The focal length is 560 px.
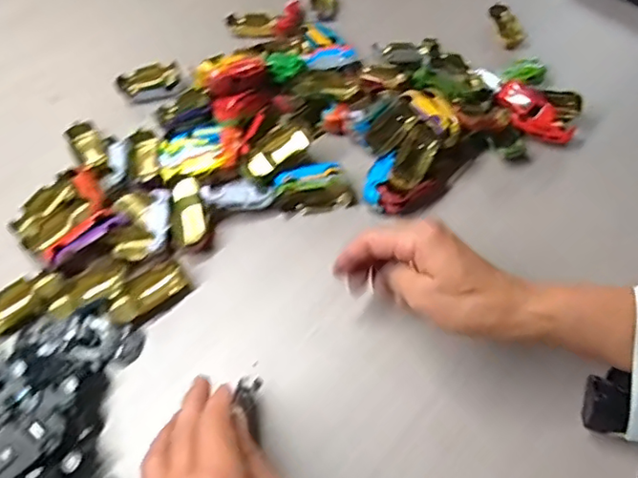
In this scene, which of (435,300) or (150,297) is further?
(150,297)

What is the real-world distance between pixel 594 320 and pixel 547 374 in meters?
0.073

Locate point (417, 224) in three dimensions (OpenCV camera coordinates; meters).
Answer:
(0.068, -0.010, 0.374)

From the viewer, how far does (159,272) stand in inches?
19.31

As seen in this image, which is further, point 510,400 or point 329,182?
point 329,182

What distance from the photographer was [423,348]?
435 millimetres

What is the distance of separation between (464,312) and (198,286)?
0.772 feet

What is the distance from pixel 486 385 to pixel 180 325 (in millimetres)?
244

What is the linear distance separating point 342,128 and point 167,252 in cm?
19.7

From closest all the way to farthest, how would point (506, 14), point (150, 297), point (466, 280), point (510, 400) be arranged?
point (466, 280) < point (510, 400) < point (150, 297) < point (506, 14)

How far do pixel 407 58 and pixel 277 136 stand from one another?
0.166m

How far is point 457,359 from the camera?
0.427m

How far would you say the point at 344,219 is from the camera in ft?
1.673

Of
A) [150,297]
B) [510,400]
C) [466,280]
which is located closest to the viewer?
[466,280]

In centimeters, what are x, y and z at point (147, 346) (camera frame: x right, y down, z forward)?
(-12.9, 8.1, 46.8)

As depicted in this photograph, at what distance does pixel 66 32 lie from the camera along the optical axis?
712 millimetres

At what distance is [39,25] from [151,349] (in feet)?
1.582

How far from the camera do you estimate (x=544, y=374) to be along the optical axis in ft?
1.320

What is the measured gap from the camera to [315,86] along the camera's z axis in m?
0.555

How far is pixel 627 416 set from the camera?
35.5cm

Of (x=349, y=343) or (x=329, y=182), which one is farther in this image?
(x=329, y=182)

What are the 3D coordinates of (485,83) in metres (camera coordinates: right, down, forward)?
(0.172, -0.160, 0.549)

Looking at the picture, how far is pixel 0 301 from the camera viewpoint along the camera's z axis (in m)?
0.488
